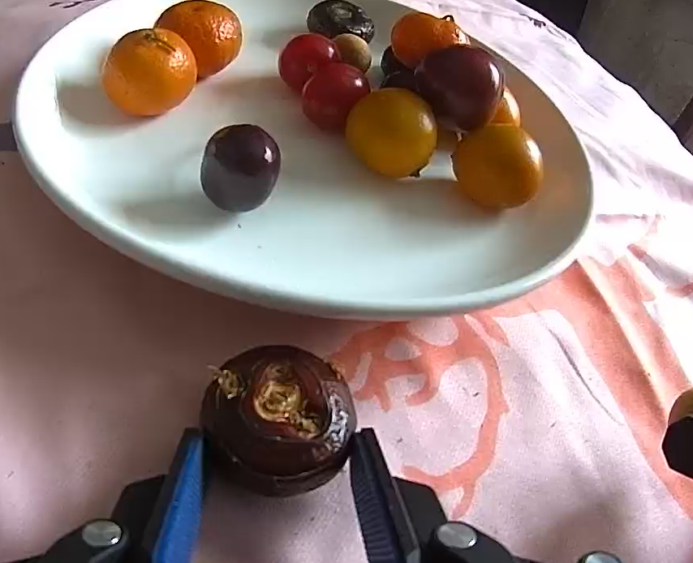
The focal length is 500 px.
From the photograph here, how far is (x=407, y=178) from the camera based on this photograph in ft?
0.68

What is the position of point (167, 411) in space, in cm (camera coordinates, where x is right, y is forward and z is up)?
(-4.9, 12.7, -3.6)

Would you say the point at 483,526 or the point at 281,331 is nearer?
the point at 483,526

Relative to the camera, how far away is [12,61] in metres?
0.21

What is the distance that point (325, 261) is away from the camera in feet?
0.55

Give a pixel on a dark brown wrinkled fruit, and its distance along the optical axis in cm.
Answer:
(277, 419), 11.2 cm

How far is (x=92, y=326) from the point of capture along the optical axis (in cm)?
13.7

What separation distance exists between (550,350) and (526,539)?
0.237 ft

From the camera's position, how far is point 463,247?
187 mm

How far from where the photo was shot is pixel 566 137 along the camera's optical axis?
224 millimetres

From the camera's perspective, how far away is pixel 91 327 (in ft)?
0.45

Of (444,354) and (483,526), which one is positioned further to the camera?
(444,354)

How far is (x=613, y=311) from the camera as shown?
0.20 metres

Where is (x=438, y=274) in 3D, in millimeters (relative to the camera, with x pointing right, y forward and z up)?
(33, 174, 3)

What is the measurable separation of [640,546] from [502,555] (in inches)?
4.25

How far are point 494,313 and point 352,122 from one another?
0.09 meters

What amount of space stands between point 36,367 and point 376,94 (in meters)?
0.16

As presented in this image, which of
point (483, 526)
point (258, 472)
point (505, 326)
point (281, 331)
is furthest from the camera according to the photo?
point (505, 326)

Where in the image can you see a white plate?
[342, 278]
